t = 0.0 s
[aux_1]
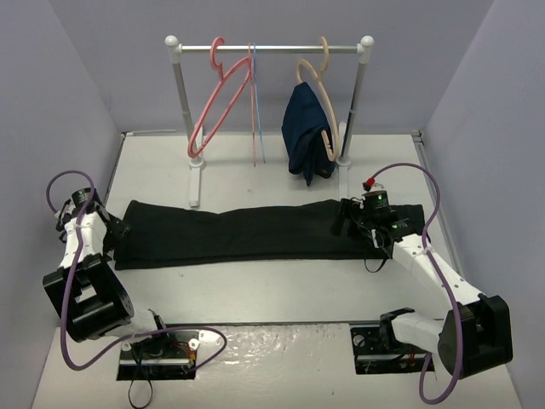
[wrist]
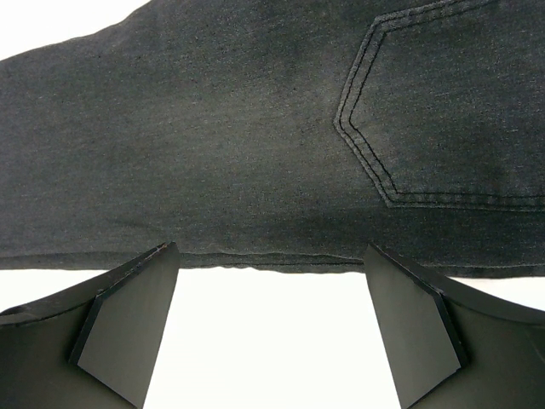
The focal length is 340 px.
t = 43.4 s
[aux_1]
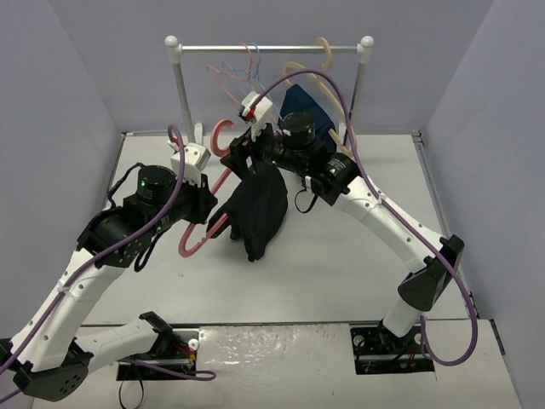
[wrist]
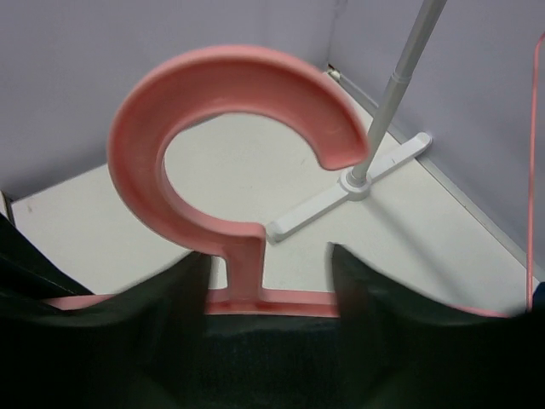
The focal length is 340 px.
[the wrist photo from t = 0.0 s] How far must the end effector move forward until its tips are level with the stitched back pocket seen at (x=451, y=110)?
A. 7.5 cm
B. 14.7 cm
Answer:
A.
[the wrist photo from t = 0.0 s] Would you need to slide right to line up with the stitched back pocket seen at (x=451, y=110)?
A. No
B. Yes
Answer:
B.
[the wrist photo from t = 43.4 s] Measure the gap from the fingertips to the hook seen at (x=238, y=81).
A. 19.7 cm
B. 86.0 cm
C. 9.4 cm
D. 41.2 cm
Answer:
C.
